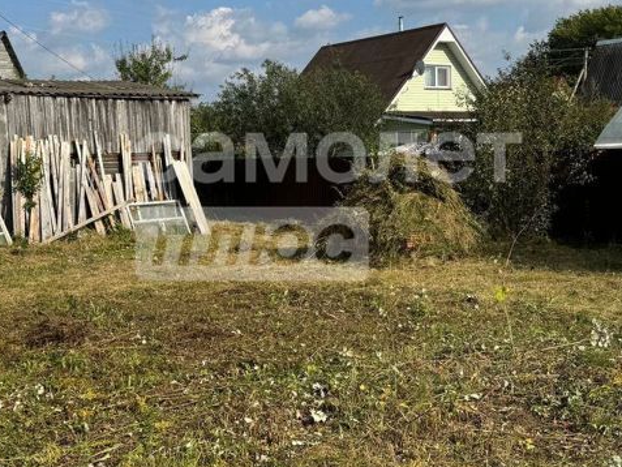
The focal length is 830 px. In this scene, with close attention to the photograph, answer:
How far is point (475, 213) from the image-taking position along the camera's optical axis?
40.5 feet

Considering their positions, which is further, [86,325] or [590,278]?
[590,278]

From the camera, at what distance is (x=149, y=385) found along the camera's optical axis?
17.1 feet

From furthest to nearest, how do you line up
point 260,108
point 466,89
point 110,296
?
point 466,89 > point 260,108 > point 110,296

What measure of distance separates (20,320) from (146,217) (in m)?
6.59

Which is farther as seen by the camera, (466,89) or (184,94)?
(466,89)

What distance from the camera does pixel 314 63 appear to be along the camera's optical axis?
31993 millimetres

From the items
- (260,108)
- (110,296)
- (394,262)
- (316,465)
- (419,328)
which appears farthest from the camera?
(260,108)

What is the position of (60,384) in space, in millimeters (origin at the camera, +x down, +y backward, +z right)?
(940, -5222, -1565)

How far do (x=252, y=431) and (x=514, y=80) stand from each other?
958cm

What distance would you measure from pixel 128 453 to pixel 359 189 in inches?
296

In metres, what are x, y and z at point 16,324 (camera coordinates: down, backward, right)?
(0.75, -6.92, -2.45)

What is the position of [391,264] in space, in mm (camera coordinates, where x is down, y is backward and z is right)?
(382, -10407, 1017)

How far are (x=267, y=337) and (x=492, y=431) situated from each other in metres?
2.38

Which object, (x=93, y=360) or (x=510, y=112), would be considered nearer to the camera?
(x=93, y=360)

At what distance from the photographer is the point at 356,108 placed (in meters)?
18.9

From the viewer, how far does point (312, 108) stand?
60.3 ft

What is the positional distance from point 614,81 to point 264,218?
18.7 m

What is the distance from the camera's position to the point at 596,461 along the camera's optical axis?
397 cm

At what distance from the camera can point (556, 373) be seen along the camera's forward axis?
533 centimetres

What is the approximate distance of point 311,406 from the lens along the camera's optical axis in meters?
4.77

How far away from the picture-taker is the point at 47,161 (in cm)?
1275

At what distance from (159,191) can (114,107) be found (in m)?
1.56
